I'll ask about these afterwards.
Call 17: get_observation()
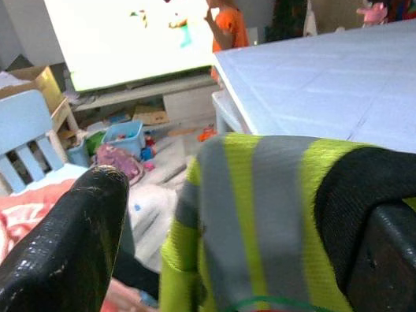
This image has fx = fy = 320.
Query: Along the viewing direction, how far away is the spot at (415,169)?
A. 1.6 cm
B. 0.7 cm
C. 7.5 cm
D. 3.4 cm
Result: C. 7.5 cm
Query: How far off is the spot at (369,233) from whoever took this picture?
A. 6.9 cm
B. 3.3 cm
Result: A. 6.9 cm
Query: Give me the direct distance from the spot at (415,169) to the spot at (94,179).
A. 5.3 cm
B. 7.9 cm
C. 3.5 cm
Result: B. 7.9 cm
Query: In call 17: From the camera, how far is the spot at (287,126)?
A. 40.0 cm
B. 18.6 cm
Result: A. 40.0 cm
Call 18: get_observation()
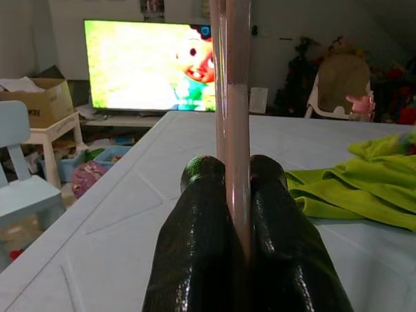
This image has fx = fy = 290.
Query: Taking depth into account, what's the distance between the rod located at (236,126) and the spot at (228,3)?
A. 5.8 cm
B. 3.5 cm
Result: B. 3.5 cm
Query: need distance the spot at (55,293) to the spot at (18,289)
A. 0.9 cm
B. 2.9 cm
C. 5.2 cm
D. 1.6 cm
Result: B. 2.9 cm
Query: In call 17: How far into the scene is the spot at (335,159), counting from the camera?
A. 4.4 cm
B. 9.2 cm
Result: B. 9.2 cm
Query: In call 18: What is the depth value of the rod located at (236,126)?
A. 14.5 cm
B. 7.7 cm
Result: B. 7.7 cm
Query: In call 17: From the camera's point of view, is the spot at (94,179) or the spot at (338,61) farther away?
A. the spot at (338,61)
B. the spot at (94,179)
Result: A. the spot at (338,61)
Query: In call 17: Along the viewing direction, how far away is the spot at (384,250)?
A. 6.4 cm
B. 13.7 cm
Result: A. 6.4 cm
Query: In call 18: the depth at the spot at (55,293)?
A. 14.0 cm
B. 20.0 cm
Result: B. 20.0 cm
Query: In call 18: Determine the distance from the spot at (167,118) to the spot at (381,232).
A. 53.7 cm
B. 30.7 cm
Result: A. 53.7 cm
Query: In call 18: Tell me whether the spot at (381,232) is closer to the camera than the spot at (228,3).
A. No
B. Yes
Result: A. No
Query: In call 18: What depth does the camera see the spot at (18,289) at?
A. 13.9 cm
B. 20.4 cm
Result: B. 20.4 cm
